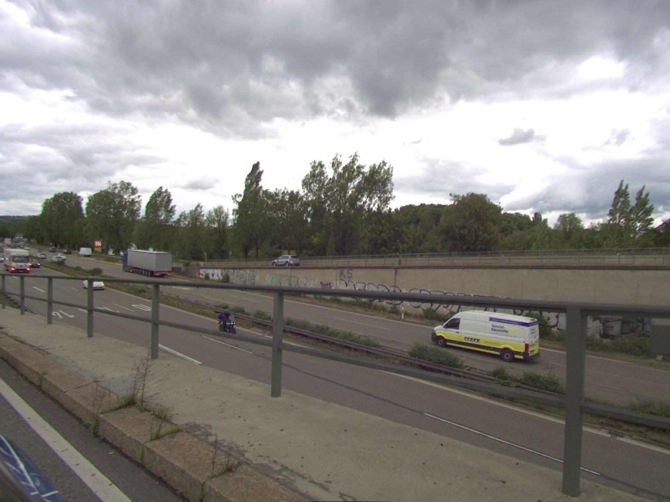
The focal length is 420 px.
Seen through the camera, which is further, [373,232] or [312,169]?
[312,169]

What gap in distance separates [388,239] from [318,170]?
69.0 feet

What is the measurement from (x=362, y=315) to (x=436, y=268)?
846cm

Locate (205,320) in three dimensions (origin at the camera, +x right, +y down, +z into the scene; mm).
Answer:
(-9639, 5035, 31459)

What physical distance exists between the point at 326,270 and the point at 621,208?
29.4 metres

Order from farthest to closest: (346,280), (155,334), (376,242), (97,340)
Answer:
(376,242)
(346,280)
(155,334)
(97,340)

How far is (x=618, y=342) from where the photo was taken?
27999mm

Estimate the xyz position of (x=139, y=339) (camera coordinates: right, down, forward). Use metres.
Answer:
(-12.67, 5.56, 27.50)

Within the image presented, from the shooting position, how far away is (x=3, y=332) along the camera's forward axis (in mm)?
8100

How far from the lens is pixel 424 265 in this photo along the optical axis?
46.1 m

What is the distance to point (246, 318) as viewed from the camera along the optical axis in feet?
108

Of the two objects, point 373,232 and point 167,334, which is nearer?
point 167,334

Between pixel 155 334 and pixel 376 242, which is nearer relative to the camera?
pixel 155 334

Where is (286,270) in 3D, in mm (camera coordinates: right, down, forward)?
(-6130, 2391, 52731)

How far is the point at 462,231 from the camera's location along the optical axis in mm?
44198

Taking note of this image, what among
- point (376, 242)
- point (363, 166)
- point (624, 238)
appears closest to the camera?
point (624, 238)

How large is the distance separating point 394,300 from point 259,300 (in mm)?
16716

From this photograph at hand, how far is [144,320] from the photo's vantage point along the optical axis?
3416 cm

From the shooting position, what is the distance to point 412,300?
129ft

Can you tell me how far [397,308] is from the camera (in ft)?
133

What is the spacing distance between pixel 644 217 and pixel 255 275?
4540 cm

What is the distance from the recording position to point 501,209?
147ft

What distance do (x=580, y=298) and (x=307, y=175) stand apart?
4687cm
